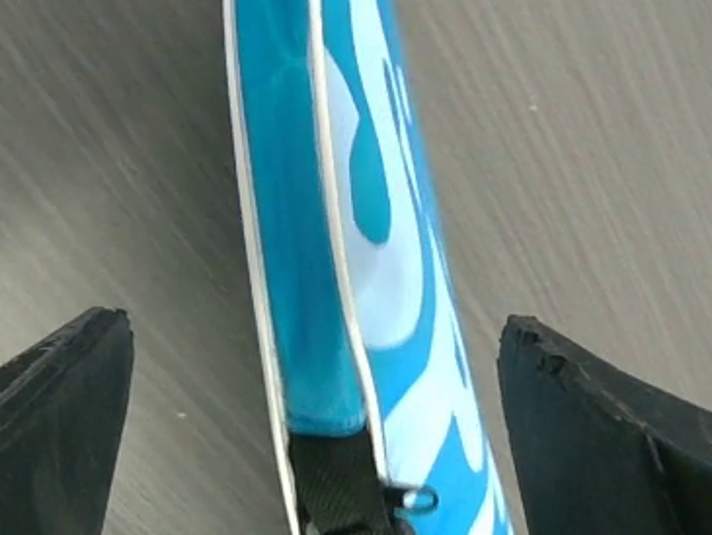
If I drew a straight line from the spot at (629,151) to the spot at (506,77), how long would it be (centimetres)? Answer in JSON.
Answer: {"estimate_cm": 11.6}
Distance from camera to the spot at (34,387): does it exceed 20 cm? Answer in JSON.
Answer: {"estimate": false}
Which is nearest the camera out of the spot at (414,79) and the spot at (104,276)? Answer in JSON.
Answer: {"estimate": "spot at (104,276)"}
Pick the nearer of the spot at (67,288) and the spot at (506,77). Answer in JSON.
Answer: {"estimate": "spot at (67,288)"}
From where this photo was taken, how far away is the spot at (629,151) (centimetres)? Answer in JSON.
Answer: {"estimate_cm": 48.9}
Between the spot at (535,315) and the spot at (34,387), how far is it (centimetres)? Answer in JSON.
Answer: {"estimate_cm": 40.1}
